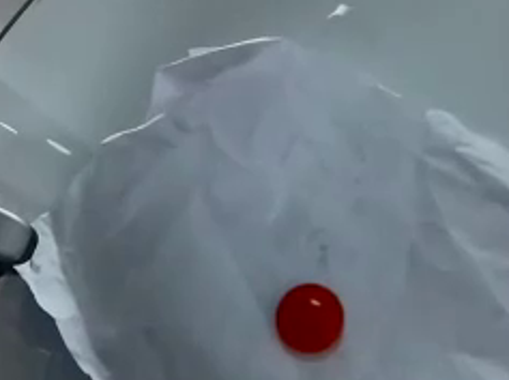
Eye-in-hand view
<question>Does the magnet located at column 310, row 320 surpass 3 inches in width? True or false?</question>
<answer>false</answer>
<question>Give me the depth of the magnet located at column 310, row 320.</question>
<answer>138 millimetres</answer>
